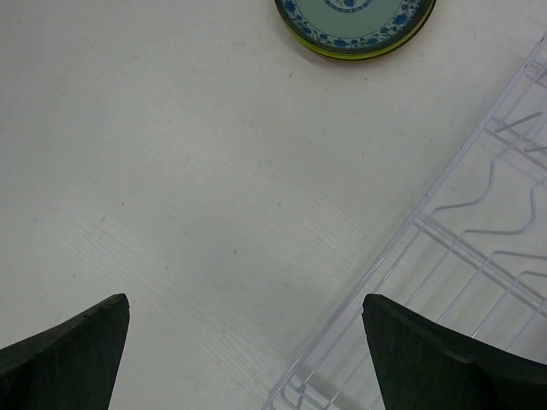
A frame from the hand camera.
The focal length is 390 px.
Are you pointing at the top plate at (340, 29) closely enough that the miss is under 40 mm? Return JSON.
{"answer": false}
Estimate how far from the lens the top plate is. I need it in mm. Return JSON.
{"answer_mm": 368}
Which way is the rack at (474, 262), left or right of the gripper jaws? Return JSON.
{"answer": "right"}
How far forward, along the gripper's axis, is the rack at (474, 262) from the tips of the jaws in mm? Return JSON.
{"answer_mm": 142}
